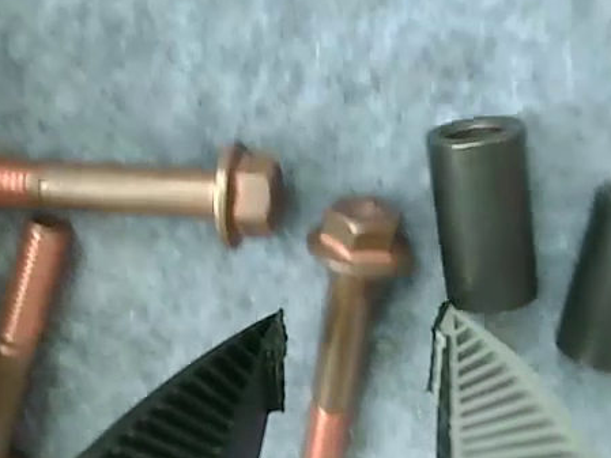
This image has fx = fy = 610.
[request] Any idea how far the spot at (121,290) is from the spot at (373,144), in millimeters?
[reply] 64
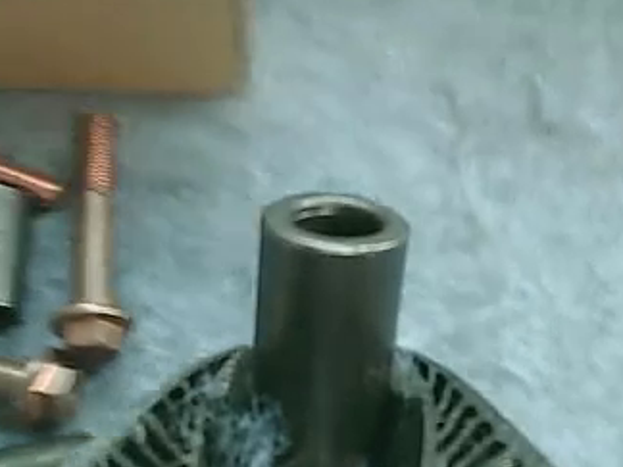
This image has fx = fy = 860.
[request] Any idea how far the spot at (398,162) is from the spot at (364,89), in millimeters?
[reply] 27
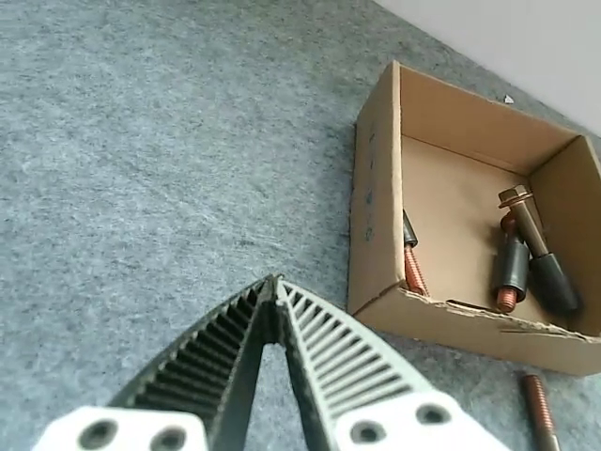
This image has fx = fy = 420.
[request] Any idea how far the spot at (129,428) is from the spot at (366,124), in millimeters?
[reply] 231
